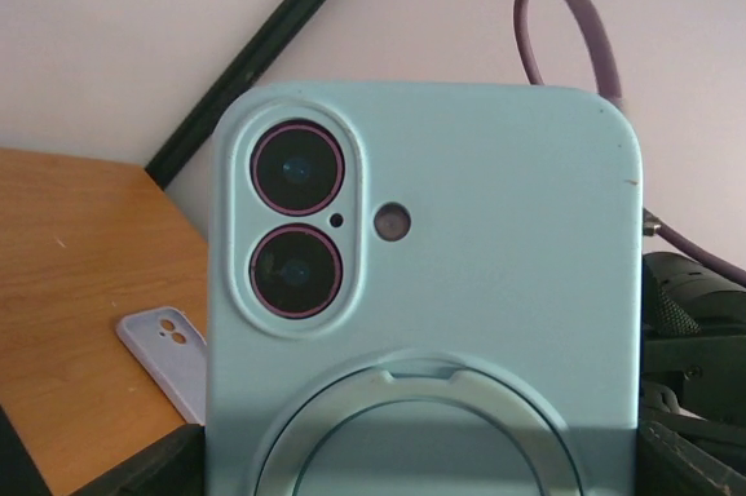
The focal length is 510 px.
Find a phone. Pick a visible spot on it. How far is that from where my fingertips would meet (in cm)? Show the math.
Where the fingertips would meet: pixel (416, 455), depth ≈ 9.5 cm
Phone: pixel (427, 243), depth ≈ 8.0 cm
Ahead = object depth - fingertip depth = 8.0 - 9.5 = -1.5 cm
Right of the fingertips ≈ 0.1 cm
Down from the fingertips ≈ -3.9 cm
Straight-line distance = √(ahead² + right² + down²) = √((-1.5)² + 0.1² + (-3.9)²) = 4.2 cm
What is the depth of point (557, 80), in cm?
60.6
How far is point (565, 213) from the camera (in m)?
0.082
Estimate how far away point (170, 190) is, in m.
0.746
